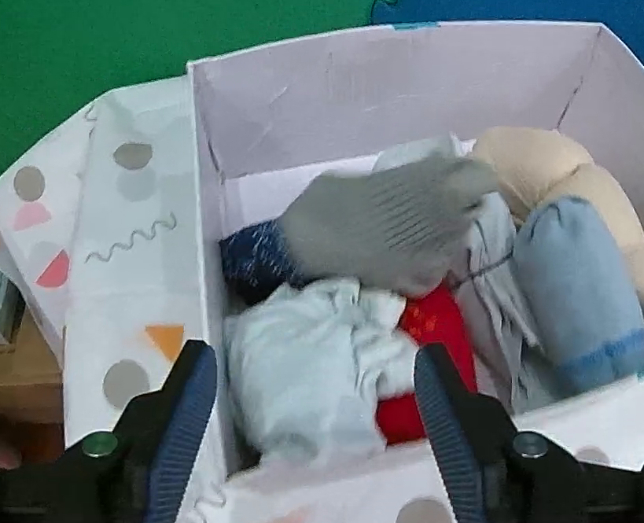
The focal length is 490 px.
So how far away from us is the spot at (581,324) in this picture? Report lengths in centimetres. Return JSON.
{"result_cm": 20.5}
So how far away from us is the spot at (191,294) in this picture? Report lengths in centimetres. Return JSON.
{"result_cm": 31.4}
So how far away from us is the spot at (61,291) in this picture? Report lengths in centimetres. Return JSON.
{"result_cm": 39.2}
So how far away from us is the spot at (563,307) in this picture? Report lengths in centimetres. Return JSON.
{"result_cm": 21.2}
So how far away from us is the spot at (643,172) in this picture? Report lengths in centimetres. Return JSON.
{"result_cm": 28.5}
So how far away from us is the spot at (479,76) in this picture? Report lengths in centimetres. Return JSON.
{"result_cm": 31.1}
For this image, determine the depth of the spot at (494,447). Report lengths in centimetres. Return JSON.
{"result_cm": 7.9}
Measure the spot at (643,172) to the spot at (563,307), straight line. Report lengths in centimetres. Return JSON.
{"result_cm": 15.8}
